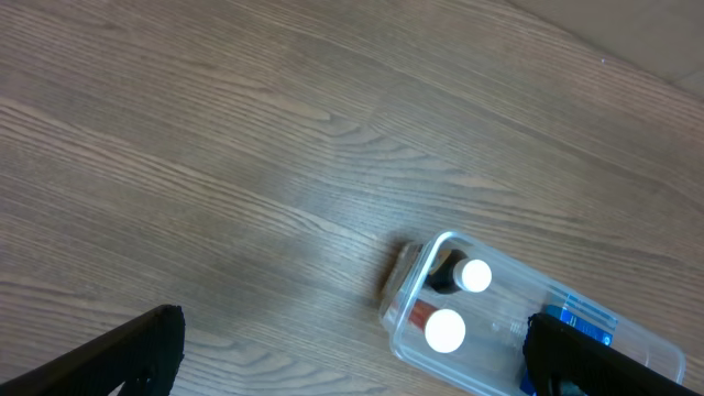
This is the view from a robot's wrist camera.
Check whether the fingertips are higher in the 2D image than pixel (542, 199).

No

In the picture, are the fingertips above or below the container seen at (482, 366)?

Above

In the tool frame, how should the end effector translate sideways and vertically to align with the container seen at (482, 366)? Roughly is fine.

Right 16 cm, down 31 cm

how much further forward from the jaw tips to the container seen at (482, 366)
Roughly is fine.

24 cm

